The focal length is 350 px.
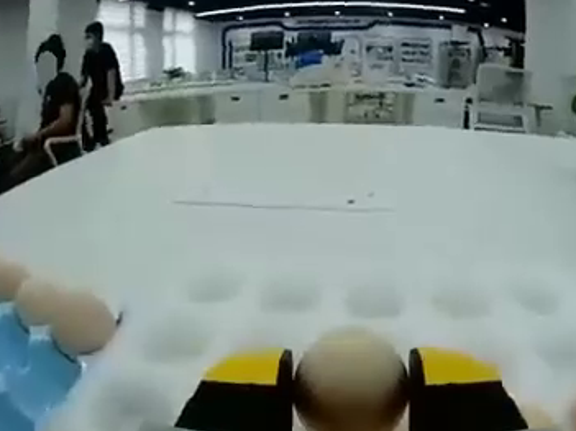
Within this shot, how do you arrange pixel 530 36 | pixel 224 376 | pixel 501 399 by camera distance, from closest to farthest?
pixel 501 399
pixel 224 376
pixel 530 36

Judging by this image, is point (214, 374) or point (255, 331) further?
point (255, 331)

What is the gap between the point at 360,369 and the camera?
0.317 ft

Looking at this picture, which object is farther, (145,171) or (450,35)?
(450,35)

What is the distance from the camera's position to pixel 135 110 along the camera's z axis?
9.484 ft

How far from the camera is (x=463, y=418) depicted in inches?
2.47

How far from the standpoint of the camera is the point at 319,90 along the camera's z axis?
2.597 meters

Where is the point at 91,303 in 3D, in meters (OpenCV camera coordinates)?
(-0.116, 0.052, 0.174)

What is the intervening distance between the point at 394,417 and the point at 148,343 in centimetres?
14.1

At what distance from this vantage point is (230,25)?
5329mm

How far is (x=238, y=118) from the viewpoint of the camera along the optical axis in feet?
8.703

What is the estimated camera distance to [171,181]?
53.9 cm

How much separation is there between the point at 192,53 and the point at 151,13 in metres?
1.278

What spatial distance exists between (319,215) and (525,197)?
11.50 inches

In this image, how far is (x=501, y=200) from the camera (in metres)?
0.396

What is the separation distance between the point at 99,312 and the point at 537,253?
0.362 meters

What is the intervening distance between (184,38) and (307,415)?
6339 millimetres

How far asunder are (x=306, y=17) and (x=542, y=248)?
5742 mm

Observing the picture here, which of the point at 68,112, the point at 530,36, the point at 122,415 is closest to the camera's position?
the point at 122,415

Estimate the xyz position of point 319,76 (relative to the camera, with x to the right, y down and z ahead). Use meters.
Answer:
(0.234, -1.159, 2.716)

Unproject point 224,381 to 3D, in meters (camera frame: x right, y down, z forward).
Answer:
(-0.019, 0.046, 0.087)

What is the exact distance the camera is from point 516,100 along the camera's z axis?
2.277 metres

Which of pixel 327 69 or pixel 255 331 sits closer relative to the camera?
pixel 255 331
